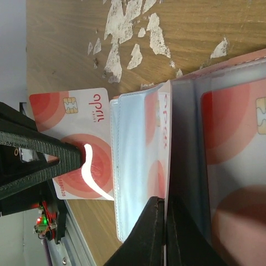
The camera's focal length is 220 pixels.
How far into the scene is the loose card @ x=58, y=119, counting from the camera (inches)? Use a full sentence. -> The loose card @ x=58, y=119 appears at a camera distance of 5.9 in.
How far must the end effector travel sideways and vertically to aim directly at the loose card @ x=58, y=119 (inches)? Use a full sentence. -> Along its own axes, the gripper should go toward the loose card @ x=58, y=119 by 2.9 in left and 0.6 in up.
